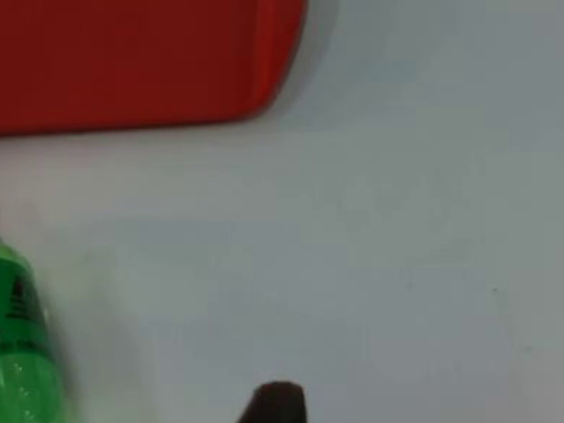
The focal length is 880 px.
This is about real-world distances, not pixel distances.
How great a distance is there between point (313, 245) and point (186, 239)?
0.07m

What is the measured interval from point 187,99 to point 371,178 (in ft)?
0.45

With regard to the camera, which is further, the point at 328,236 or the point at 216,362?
the point at 328,236

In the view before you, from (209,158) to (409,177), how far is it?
4.79 inches

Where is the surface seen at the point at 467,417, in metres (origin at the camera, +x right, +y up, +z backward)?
(0.087, -0.098, -0.414)

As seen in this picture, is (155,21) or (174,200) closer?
(174,200)

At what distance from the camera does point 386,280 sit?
468mm

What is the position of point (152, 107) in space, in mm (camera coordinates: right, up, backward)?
(-82, 66, -569)

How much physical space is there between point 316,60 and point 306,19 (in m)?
0.04

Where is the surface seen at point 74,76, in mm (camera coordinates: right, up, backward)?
(-136, 90, -595)

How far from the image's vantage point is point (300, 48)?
59.3cm

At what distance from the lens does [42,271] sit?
49.8 cm

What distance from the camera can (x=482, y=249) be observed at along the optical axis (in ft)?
1.55

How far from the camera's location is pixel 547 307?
446 mm

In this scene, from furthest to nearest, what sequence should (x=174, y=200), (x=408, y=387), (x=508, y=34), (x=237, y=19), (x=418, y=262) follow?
(x=237, y=19)
(x=508, y=34)
(x=174, y=200)
(x=418, y=262)
(x=408, y=387)

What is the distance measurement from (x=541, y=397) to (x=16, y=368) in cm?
24.0

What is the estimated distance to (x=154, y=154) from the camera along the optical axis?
546mm

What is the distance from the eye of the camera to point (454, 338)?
0.44 metres

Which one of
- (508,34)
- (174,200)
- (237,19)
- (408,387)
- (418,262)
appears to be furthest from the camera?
(237,19)

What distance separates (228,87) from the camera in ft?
1.89

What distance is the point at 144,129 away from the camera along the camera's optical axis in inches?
22.05

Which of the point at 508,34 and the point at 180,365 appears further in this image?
the point at 508,34

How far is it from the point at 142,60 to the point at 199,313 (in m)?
0.21
